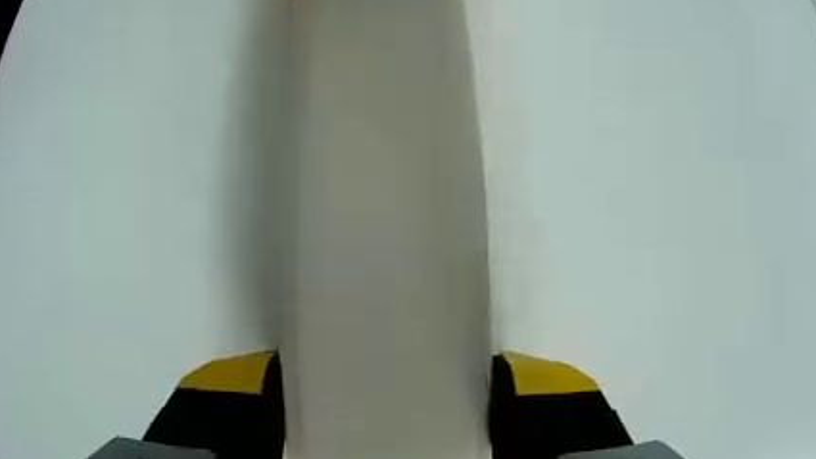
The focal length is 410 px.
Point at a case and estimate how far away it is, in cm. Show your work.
Position in the image: (381, 196)
Edges: (287, 214), (486, 214)
Apparent span = 486 - 287 = 199 px
Physical span: about 5.2 cm
Distance from the camera = focal length * physical span / apparent span = 410 * 5.2 / 199 = 10.7 cm
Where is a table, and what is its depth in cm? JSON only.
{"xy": [665, 156], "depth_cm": 13.7}
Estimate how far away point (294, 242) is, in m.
0.098
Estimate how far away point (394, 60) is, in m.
0.110
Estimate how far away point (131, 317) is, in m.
0.122
